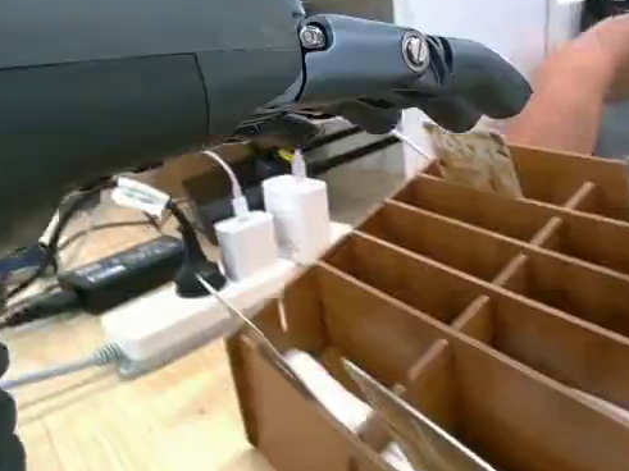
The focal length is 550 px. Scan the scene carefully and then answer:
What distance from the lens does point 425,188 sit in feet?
0.86

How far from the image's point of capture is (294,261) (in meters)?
0.39

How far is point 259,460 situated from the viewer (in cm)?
25.7

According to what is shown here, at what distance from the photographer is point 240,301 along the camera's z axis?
1.200 ft

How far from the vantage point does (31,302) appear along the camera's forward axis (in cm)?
43.3
